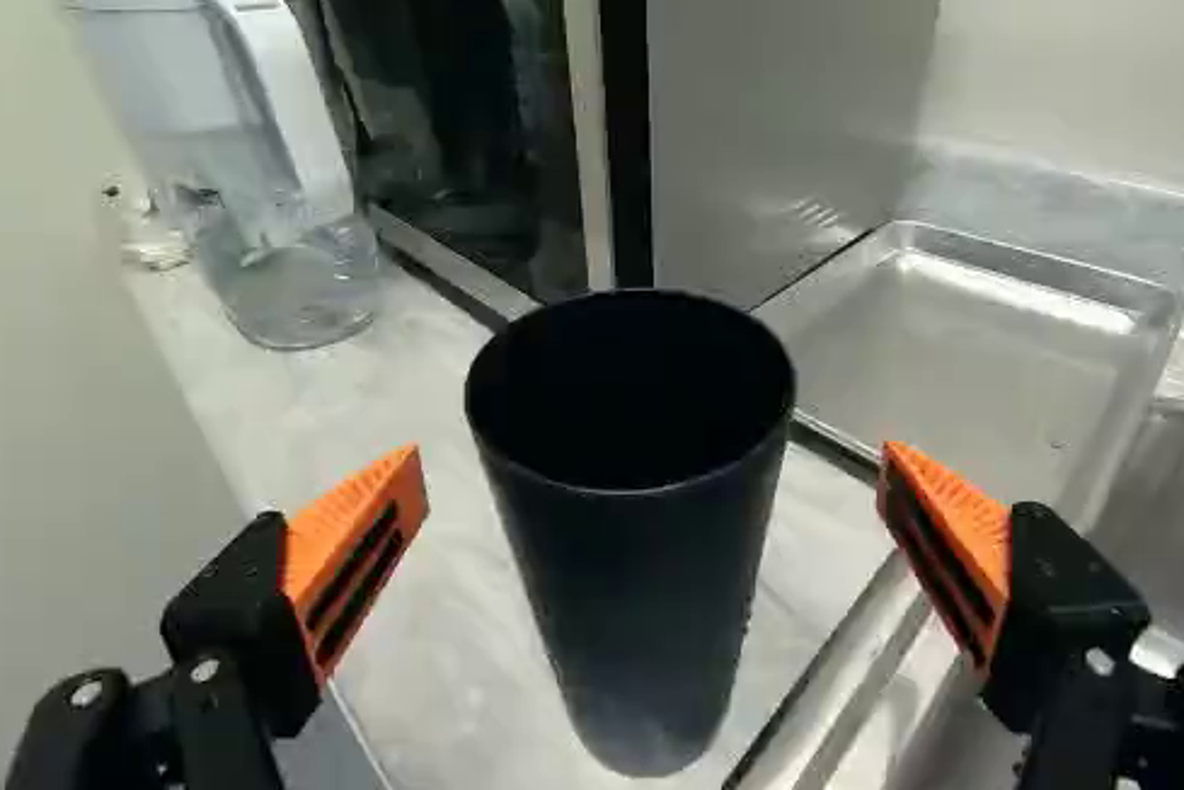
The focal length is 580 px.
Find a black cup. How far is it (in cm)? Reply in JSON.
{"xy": [633, 408], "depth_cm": 21.2}
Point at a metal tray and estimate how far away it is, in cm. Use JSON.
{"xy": [1003, 359], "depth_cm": 42.7}
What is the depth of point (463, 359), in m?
0.446
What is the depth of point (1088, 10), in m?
0.450
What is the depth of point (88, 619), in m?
0.793
